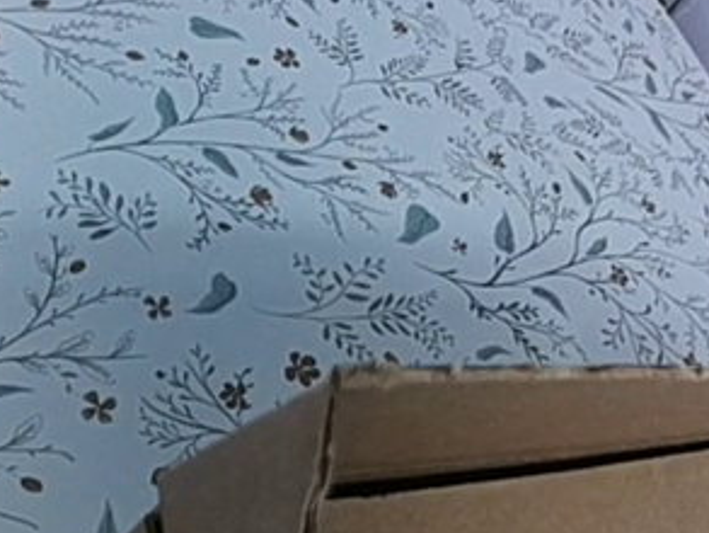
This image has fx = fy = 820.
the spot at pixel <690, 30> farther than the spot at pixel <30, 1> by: 45.1 centimetres
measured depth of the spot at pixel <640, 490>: 15.6 centimetres
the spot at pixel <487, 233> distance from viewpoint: 46.6 centimetres
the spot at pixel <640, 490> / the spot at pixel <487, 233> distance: 31.6 centimetres
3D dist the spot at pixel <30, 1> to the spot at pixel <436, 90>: 25.3 centimetres
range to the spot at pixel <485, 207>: 47.7 centimetres
